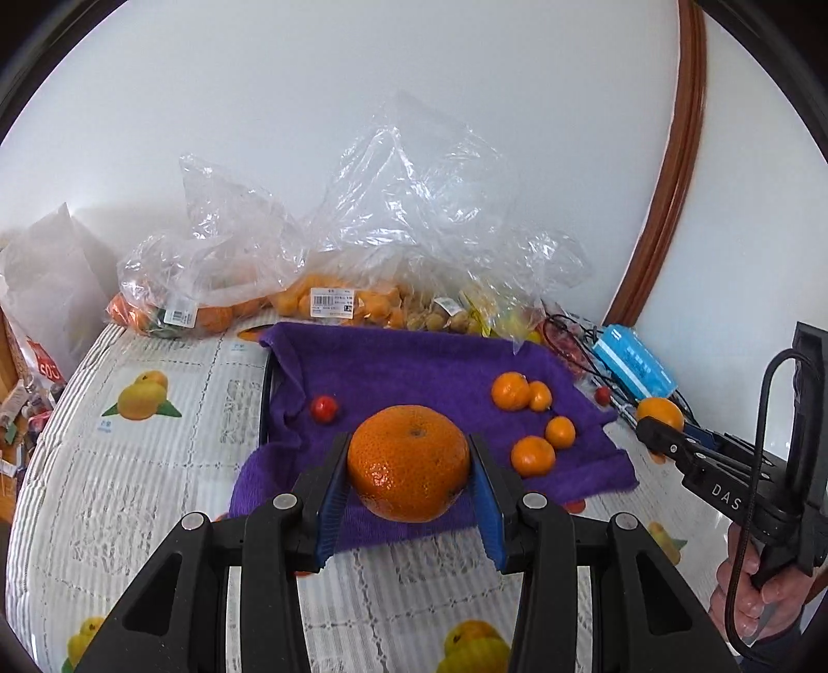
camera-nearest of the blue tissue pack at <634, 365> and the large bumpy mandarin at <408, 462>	the large bumpy mandarin
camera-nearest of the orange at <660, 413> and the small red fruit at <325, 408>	the orange
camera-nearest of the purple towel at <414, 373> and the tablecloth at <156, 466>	the tablecloth
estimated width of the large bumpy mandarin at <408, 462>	40 millimetres
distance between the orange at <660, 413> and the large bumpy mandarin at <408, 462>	191 millimetres
